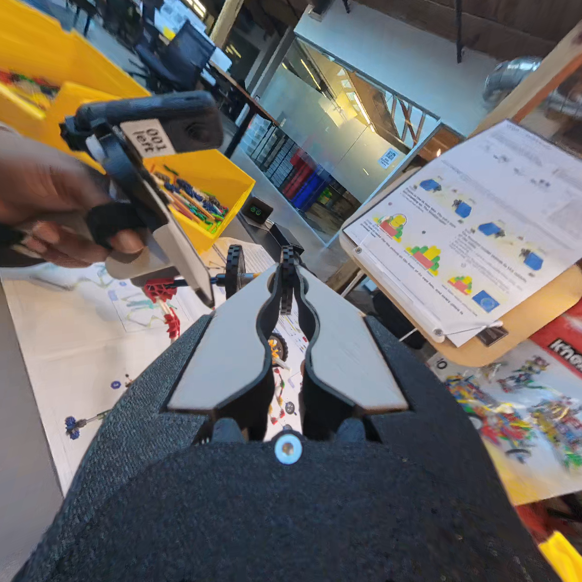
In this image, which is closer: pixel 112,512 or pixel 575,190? pixel 112,512
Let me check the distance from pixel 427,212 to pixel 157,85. 4392 mm
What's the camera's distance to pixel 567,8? 2412 mm
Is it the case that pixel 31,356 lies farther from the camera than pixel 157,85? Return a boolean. false
